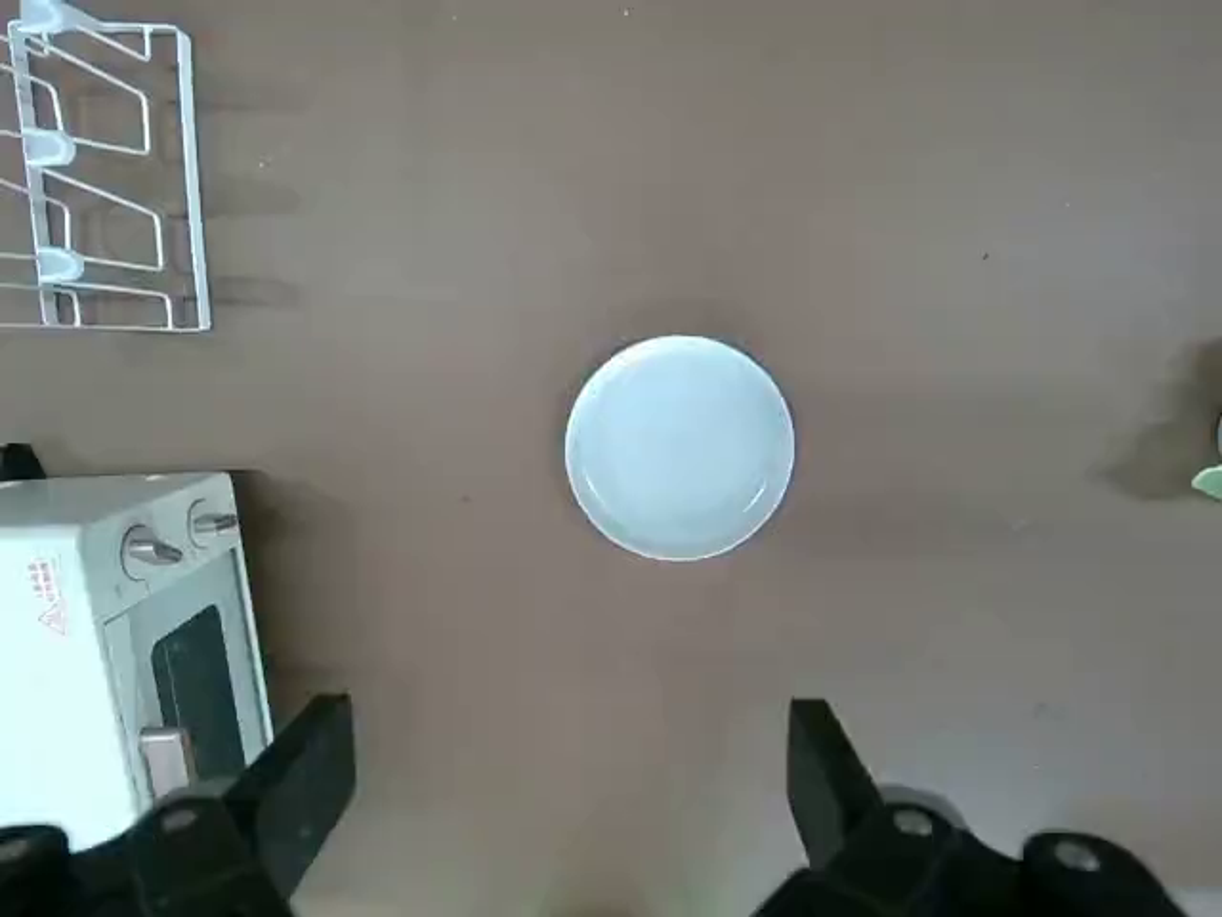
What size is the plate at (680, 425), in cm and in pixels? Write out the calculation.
Real span ≈ 18.4 cm
Edges: (566, 448), (793, 448)
Span in pixels = 793 - 566 = 227 px
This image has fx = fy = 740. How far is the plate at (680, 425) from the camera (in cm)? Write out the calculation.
Distance = focal length · real span / span in pixels = 740 · 18.4 / 227 = 60.0 cm
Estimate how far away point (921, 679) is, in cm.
65.2
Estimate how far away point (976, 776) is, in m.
0.668
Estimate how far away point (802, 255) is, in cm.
58.6
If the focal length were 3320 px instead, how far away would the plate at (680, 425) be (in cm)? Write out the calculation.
Distance = focal length · real span / span in pixels = 3320 · 18.4 / 227 = 269.1 cm
